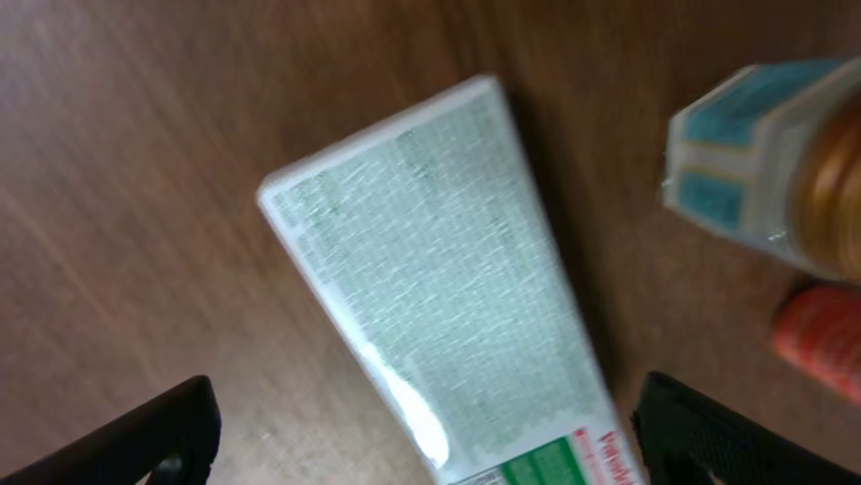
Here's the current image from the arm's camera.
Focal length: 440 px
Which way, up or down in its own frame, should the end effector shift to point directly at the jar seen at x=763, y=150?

up

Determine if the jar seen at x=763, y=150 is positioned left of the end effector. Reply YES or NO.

NO

